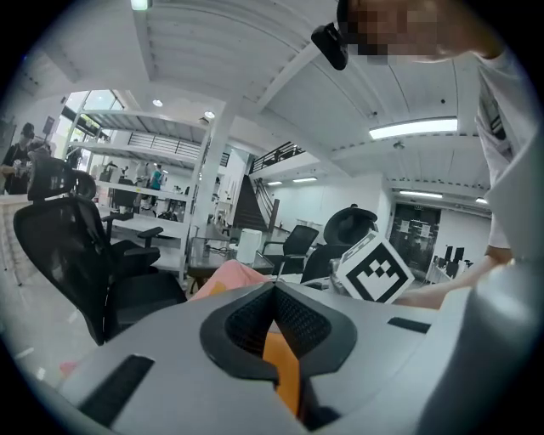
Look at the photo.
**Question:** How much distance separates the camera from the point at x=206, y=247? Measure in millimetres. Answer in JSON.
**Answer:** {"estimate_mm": 1002}

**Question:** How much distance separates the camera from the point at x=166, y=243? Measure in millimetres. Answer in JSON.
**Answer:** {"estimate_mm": 1638}

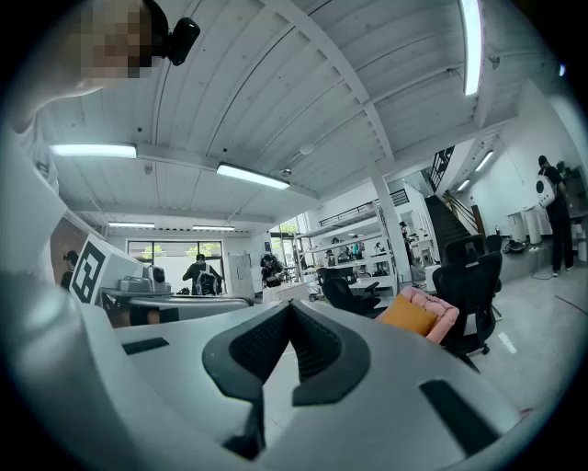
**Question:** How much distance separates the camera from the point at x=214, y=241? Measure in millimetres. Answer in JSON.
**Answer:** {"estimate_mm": 5115}

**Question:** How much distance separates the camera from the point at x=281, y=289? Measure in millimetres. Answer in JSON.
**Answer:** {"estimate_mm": 2567}

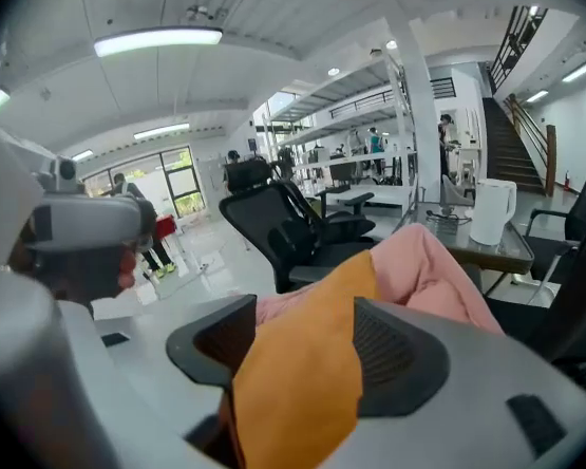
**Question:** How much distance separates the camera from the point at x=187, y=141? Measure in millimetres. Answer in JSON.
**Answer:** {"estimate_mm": 3892}

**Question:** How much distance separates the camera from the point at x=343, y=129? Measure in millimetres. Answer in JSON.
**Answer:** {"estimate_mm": 1794}

